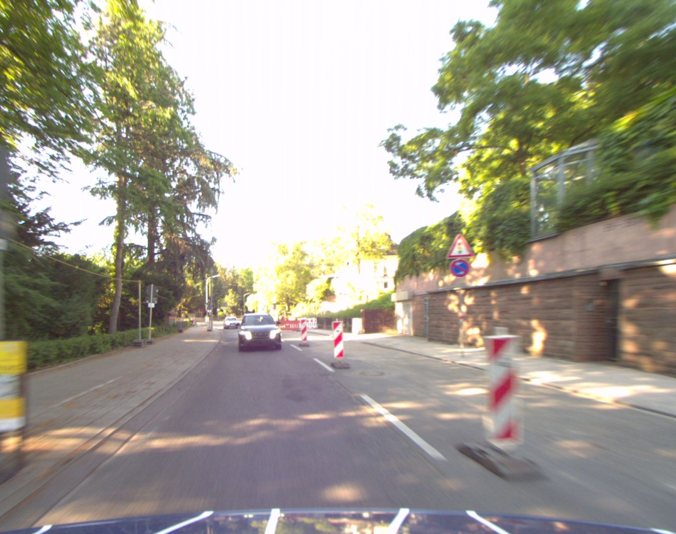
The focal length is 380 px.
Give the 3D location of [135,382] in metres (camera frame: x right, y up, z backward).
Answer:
(-4.87, -2.74, -8.19)

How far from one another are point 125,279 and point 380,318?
16.6 metres

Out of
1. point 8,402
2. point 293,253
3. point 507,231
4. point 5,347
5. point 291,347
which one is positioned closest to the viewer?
point 8,402

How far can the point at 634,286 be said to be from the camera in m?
9.47

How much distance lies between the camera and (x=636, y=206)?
34.1ft

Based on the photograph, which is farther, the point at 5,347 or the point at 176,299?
the point at 176,299

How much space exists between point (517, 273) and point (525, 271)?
0.41 meters

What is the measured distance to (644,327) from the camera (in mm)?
9093

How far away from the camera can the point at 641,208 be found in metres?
10.2

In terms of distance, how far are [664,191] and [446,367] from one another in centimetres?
616

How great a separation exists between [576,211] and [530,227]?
1.94 metres

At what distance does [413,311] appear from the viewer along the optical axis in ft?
74.3

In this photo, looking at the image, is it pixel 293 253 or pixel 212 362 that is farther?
pixel 293 253

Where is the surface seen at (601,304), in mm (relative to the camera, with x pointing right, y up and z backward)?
(6594, -1080, -11003)

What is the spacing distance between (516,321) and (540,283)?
62.6 inches

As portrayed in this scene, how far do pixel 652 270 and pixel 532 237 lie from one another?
15.7 ft

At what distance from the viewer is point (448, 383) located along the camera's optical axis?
8.92 m

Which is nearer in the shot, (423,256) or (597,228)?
(597,228)

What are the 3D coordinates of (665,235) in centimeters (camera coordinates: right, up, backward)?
(685, 56, -962)

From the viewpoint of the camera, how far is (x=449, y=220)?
19.0 m

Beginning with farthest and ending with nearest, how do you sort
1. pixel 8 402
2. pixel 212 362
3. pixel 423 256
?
pixel 423 256 > pixel 212 362 > pixel 8 402

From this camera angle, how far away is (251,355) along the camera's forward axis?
48.1 ft

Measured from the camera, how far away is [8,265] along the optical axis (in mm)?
10186
